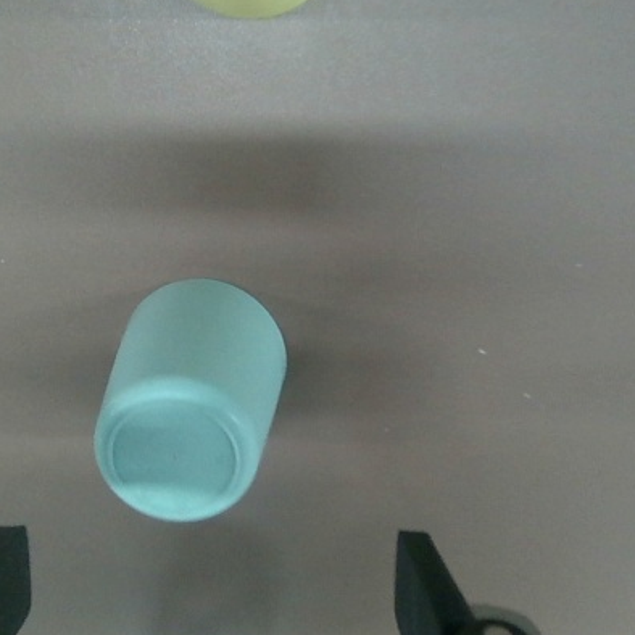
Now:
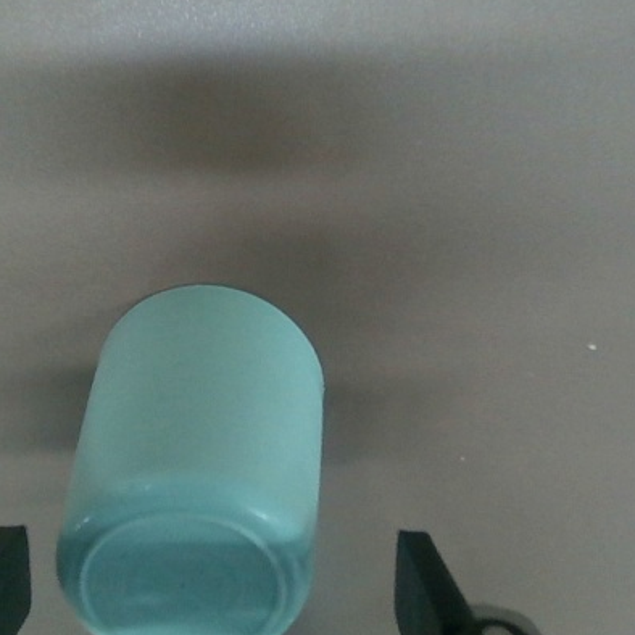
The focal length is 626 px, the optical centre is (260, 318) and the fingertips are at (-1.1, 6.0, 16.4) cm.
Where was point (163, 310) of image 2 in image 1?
[177, 293]
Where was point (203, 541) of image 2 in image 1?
[190, 426]
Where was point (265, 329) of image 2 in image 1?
[246, 313]
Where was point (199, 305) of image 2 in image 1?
[202, 292]
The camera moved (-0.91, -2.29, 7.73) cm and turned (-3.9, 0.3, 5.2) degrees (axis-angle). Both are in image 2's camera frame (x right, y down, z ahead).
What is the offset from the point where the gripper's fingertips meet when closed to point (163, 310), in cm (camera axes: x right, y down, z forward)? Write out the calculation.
Match in image 1: (177, 293)
Lens distortion: small
Corrected for the turn = (177, 293) rotated by (3.9, -0.3, -5.2) degrees = (169, 258)
Disparity in y = 258 - 310 = -52 px
Pixels from centre = 258 - 318 = -60 px
Depth = (focal length * move down - pixels from centre * move ahead) / disparity = (626 * (-2.29) - (-60) * 7.73) / (-52) = (-1433.54 - (-463.8)) / (-52) = -969.74 / (-52) = 18.6 cm
Right of the camera = (x - centre x) * depth / focal length = (163 - 260) * 18.6 / 626 = -2.9 cm
Down from the camera = (y - centre y) * depth / focal length = (310 - 318) * 18.6 / 626 = -0.2 cm
Offset = (right, down, depth) - fingertips = (-2.9, -0.2, 18.6) - (-1.1, 6.0, 16.4) = (-1.8, -6.2, 2.2) cm
Would closing now pinch that exact spot? no
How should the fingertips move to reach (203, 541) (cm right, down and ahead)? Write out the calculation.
Match in image 1: (190, 426)
Lens distortion: small
Corrected for the turn = (190, 426) rotated by (3.9, -0.3, -5.2) degrees = (195, 389)
Disparity in y = 389 - 541 = -152 px
Pixels from centre = 389 - 318 = 71 px
Depth = (focal length * move down - pixels from centre * move ahead) / disparity = (626 * (-2.29) - 71 * 7.73) / (-152) = (-1433.54 - 548.83) / (-152) = -1982.37 / (-152) = 13.0 cm
Right of the camera = (x - centre x) * depth / focal length = (203 - 260) * 13.0 / 626 = -1.2 cm
Down from the camera = (y - centre y) * depth / focal length = (541 - 318) * 13.0 / 626 = 4.6 cm
Offset = (right, down, depth) - fingertips = (-1.2, 4.6, 13.0) - (-1.1, 6.0, 16.4) = (-0.1, -1.4, -3.4) cm
Would closing now pinch that exact spot? maybe
